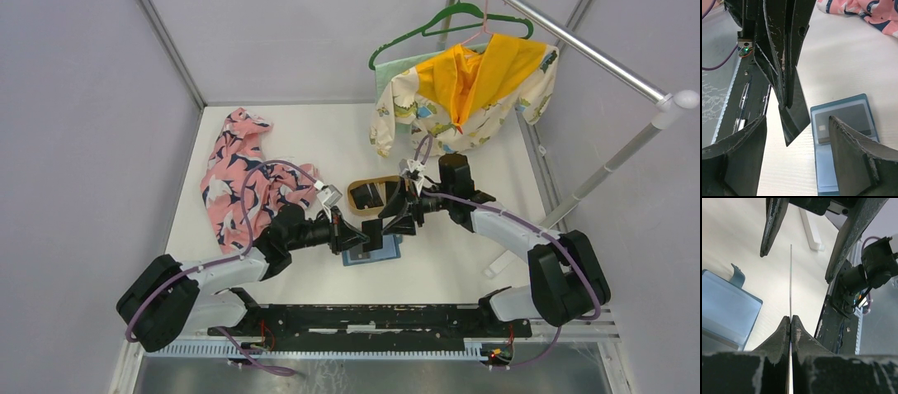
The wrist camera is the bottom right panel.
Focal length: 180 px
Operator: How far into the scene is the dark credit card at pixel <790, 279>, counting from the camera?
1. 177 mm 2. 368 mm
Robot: 2.
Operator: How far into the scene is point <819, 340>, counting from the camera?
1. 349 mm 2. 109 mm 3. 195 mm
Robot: 1.
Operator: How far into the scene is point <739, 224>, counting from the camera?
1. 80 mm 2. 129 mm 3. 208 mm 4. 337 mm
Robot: 4.
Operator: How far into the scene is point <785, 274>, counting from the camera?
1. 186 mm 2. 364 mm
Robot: 2.
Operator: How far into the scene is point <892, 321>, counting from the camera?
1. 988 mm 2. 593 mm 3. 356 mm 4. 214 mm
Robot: 2.
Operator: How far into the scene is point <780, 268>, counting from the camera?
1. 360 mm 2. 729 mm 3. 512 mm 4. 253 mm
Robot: 1.
